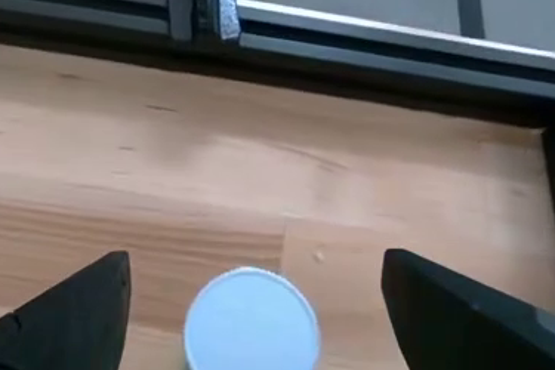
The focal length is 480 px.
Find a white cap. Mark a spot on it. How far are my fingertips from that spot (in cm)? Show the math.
Where the fingertips would meet: at (264, 267), depth: about 10.9 cm
White cap: at (253, 333), depth: about 9.0 cm
Ahead = object depth - fingertip depth = 9.0 - 10.9 = -1.9 cm
Right of the fingertips: about -0.4 cm
Down from the fingertips: about 0.9 cm
Distance = sqrt(ahead^2 + right^2 + down^2) = sqrt((-1.9)^2 + (-0.4)^2 + 0.9^2) = 2.1 cm
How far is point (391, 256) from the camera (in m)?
0.103
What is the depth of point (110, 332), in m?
0.089
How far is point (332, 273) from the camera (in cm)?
16.0
